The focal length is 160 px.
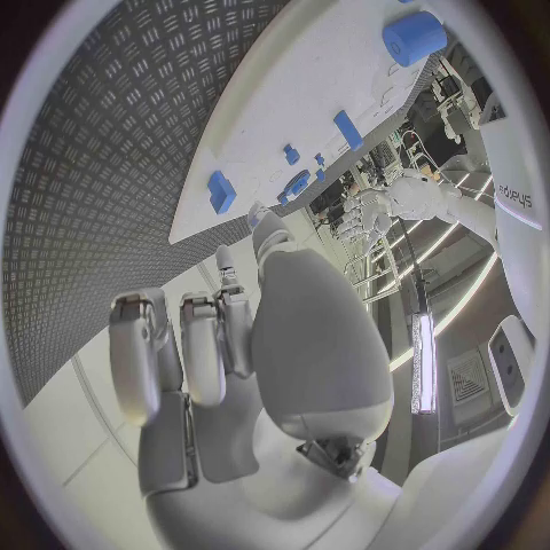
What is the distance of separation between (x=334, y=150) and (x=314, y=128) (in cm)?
17.0

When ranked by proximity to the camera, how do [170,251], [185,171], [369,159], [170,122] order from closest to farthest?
[170,122] < [185,171] < [170,251] < [369,159]

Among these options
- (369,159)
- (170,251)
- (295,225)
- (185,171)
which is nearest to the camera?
(185,171)

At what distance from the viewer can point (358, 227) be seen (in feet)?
1.164

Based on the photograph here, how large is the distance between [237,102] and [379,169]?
932mm

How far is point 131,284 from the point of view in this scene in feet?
0.534

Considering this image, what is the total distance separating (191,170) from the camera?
0.339ft

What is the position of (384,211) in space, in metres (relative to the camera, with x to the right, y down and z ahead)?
(0.291, -0.130, 0.319)

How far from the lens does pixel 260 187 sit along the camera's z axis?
19.8cm

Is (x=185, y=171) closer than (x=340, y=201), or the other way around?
(x=185, y=171)

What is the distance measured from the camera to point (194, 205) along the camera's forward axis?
139mm

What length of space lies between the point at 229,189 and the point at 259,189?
0.094 meters

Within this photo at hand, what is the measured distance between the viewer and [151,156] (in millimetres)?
70

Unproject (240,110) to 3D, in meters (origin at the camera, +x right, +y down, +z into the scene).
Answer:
(-0.018, -0.078, 0.072)

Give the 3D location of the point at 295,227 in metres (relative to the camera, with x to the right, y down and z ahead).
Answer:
(0.213, -0.321, 1.277)

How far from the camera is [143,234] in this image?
4.72 inches

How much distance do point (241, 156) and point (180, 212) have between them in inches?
2.90

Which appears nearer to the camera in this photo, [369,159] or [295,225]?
[369,159]

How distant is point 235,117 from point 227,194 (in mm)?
51

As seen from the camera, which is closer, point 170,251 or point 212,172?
point 212,172

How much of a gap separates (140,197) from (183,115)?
60mm

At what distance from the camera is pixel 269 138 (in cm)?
11.2

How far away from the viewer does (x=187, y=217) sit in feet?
0.483
